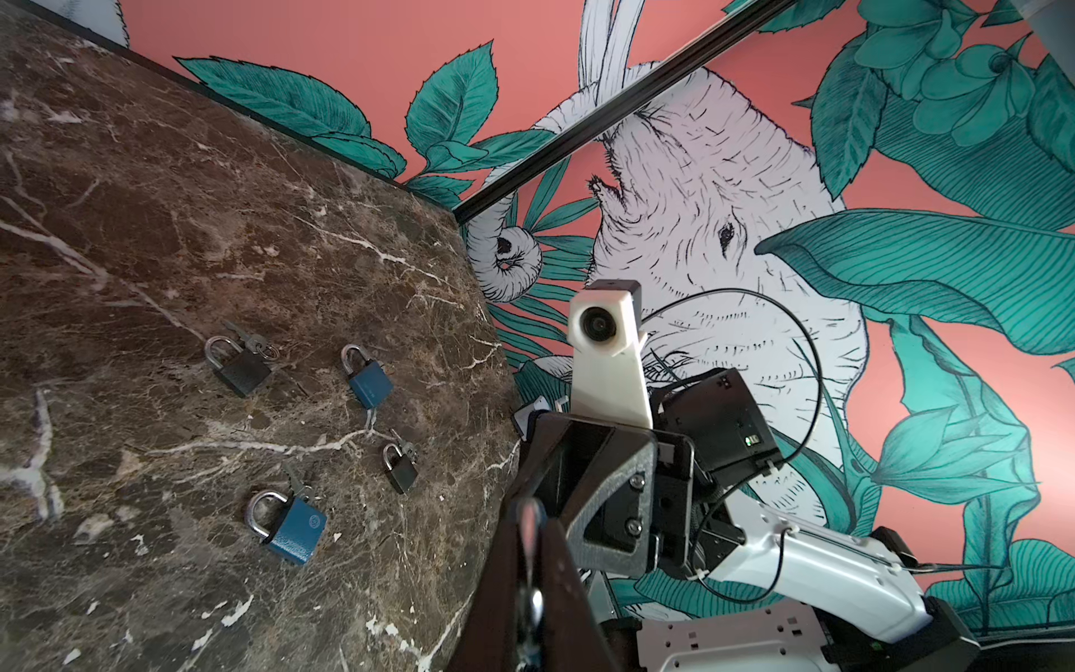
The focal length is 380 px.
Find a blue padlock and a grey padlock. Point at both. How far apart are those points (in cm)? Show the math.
Blue padlock: pixel (371, 386), depth ≈ 42.8 cm
Grey padlock: pixel (397, 460), depth ≈ 43.4 cm
Offset across the image ≈ 8.6 cm
Depth offset = 43.4 − 42.8 = 0.6 cm
Distance = √(offset across the image² + depth offset²) = √(8.6² + 0.6²) = 8.6 cm
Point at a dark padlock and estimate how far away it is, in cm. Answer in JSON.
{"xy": [244, 372], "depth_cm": 32.1}
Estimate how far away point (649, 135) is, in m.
0.759
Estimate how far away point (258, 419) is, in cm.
32.7
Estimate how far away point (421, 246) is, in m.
0.669
